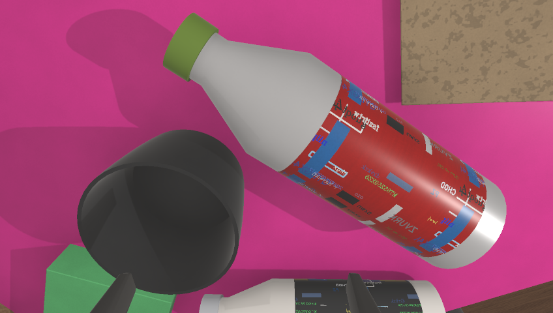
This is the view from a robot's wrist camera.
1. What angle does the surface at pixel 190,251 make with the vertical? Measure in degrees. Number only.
5
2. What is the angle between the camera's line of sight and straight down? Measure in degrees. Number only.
24
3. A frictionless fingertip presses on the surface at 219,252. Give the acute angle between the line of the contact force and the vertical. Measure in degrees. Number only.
87
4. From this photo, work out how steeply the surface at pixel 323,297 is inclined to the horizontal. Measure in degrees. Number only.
79
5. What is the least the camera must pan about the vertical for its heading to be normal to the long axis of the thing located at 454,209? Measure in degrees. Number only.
33
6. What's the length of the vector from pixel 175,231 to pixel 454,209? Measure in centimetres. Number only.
17.6
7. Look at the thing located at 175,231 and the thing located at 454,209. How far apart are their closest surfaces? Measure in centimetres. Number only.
1.7
